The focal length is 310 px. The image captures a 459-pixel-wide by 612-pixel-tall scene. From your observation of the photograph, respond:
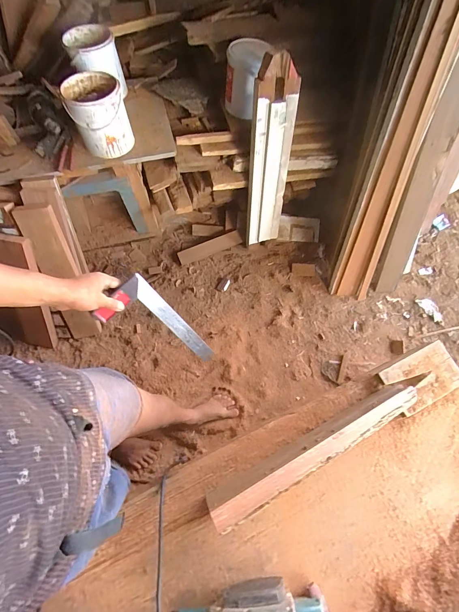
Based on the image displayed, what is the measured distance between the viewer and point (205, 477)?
2.175 feet

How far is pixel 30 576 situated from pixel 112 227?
1424 mm

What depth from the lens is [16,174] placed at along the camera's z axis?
1.11 metres

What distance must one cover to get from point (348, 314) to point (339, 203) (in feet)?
1.76

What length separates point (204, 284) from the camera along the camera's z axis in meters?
1.55

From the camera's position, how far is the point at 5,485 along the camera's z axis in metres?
0.28

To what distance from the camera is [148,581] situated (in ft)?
1.91

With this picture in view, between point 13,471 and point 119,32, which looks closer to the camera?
point 13,471

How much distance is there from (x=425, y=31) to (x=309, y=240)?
2.917 feet

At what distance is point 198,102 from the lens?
4.035ft

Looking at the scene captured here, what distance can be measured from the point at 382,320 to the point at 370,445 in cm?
91.6

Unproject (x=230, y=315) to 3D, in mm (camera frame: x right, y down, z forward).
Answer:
(3, 43, 1483)

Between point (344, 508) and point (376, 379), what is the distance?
29.6cm

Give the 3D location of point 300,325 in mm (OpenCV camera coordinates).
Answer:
(338, 91, 1488)

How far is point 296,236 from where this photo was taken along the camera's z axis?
1.64 meters

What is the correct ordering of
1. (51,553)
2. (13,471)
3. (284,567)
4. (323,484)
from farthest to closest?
(323,484), (284,567), (51,553), (13,471)

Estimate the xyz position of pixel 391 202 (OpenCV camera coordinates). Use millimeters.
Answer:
(642, -411, 1239)

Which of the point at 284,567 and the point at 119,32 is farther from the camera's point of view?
the point at 119,32

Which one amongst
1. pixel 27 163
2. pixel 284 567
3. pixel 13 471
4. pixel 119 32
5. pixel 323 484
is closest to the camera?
pixel 13 471

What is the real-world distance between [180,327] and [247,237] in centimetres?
92.2

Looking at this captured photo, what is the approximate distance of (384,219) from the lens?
4.237 ft

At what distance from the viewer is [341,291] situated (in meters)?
1.52

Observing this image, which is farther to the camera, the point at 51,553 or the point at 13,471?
the point at 51,553
